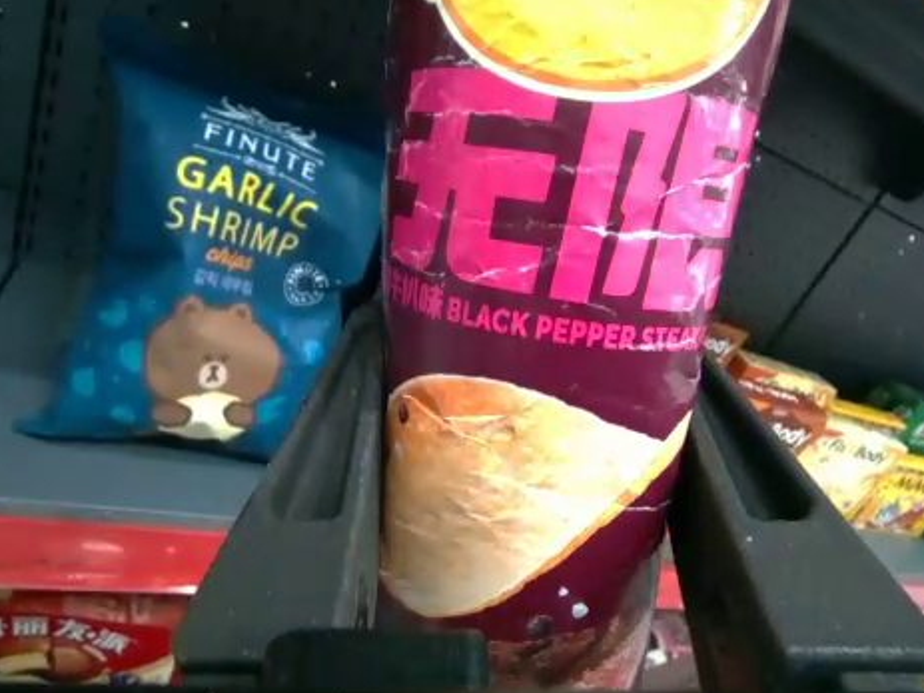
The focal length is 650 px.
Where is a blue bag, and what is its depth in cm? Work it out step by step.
Location: (206, 264)
Endpoints: (173, 437), (252, 90)
Apparent span = √((252 − 173)² + (437 − 90)²) = 356 px
Actual span ≈ 21.9 cm
Depth = focal length × actual span / apparent span = 650 × 21.9 / 356 = 40.0 cm
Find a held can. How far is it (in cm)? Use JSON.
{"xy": [565, 204], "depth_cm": 7.8}
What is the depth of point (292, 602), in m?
0.071
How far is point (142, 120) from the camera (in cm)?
36.7
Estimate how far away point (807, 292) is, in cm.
77.5
